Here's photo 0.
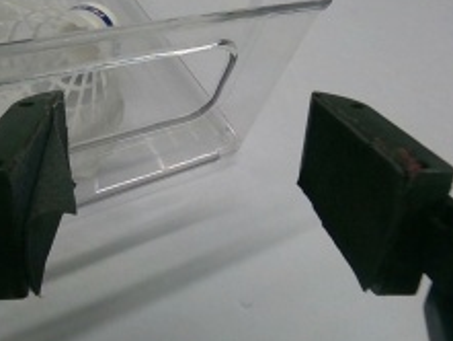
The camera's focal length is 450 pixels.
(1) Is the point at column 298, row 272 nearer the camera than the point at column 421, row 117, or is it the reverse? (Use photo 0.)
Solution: The point at column 298, row 272.
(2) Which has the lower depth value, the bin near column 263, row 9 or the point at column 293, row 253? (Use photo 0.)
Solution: The bin near column 263, row 9.
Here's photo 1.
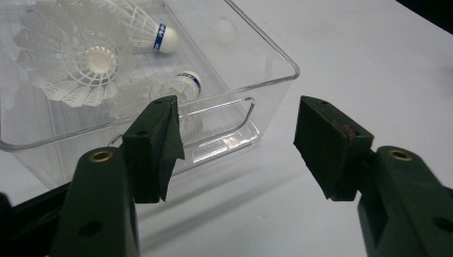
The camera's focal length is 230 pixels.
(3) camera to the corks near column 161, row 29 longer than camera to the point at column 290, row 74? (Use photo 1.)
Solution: Yes.
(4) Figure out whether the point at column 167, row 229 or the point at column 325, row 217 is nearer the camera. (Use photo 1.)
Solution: The point at column 167, row 229.
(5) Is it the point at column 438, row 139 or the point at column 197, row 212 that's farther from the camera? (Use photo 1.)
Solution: The point at column 438, row 139.
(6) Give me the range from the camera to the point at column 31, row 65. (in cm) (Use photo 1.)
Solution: Approx. 13.9 cm.
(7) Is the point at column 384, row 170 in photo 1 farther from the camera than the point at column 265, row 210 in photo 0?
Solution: No.
